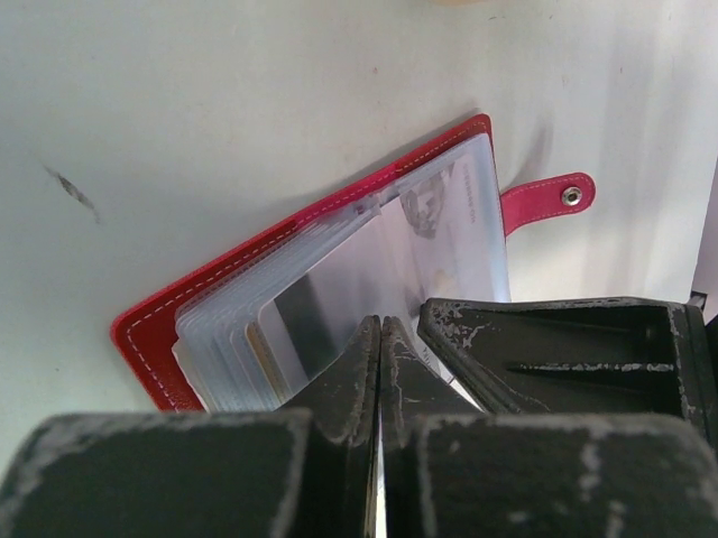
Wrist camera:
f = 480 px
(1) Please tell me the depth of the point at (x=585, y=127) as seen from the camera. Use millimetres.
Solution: Around 267 millimetres.
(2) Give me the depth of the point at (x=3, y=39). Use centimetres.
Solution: Around 9.5 centimetres.
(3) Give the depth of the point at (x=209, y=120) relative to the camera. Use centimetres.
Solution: Around 12.4 centimetres.
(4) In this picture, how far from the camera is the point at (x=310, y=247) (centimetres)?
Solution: Around 13.7 centimetres.
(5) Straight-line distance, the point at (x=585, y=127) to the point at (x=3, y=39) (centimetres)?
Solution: Around 26.4 centimetres.
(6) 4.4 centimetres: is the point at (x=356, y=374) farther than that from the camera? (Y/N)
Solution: Y.
